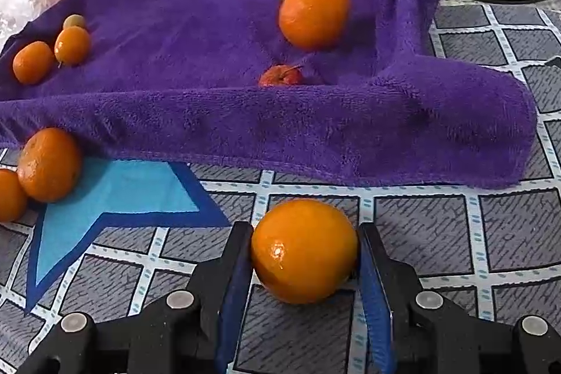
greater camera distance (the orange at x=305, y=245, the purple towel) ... the purple towel
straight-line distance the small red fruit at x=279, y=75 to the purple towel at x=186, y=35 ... 114 mm
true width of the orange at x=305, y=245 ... 32 mm
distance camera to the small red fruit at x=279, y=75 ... 162 mm
